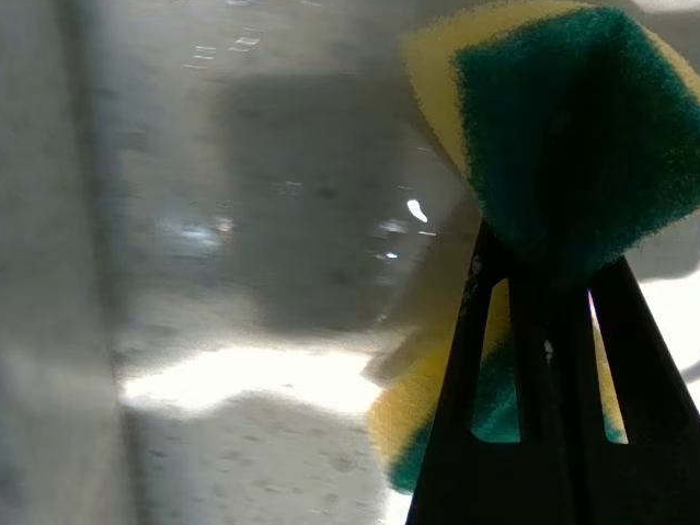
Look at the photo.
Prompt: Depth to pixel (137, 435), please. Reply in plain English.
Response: Pixel (137, 435) lies at roughly 164 millimetres from the camera.

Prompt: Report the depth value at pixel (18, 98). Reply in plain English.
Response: Looking through the camera, pixel (18, 98) is about 103 millimetres away.

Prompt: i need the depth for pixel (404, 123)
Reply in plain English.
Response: From where the picture was taken, pixel (404, 123) is about 126 millimetres away.

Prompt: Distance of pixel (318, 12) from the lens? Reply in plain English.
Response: Pixel (318, 12) appears at a camera distance of 117 millimetres.

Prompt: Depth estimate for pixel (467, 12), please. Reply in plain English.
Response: The image puts pixel (467, 12) at a depth of 115 millimetres.

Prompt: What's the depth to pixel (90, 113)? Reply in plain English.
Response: The distance between the lens and pixel (90, 113) is 125 millimetres.

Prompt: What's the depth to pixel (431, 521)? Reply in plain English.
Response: From the look of it, pixel (431, 521) is 77 millimetres from the camera.

